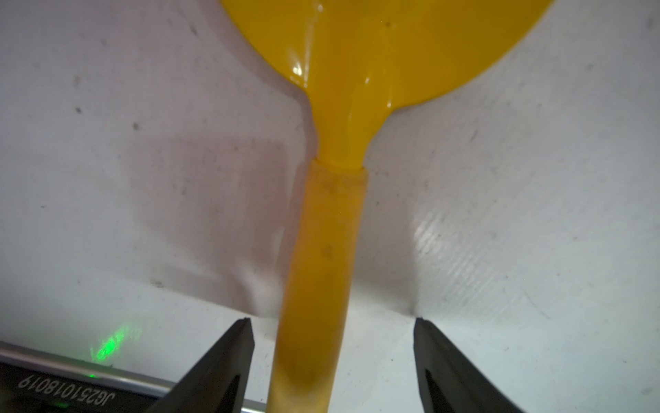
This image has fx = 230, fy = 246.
Q1. please estimate depth for the scuffed white worktop located at (x=107, y=179)
A. 3.5 cm
B. 7.7 cm
A1. B.

Q2. What depth does the camera see point (x=70, y=207) at?
A. 5.6 cm
B. 3.8 cm
C. 2.6 cm
D. 8.2 cm
A2. D.

Q3. What distance separates point (x=70, y=207) from the scuffed white worktop located at (x=107, y=179)?
A. 4.4 cm
B. 2.1 cm
A3. B.

Q4. What's the length of the vector from point (x=505, y=117) to point (x=437, y=193)?
A. 1.3 cm
B. 2.7 cm
A4. B.

Q5. the depth at point (x=541, y=307)?
A. 16.4 cm
B. 9.9 cm
C. 5.9 cm
D. 27.3 cm
A5. B.

Q6. What is the depth value of point (x=437, y=193)?
A. 16.5 cm
B. 7.7 cm
A6. B.

Q7. Estimate depth: point (x=92, y=163).
A. 16.0 cm
B. 7.4 cm
A7. B.

Q8. Does the camera see point (x=345, y=252) at a greater distance than point (x=376, y=378)?
A. Yes
B. No
A8. B.

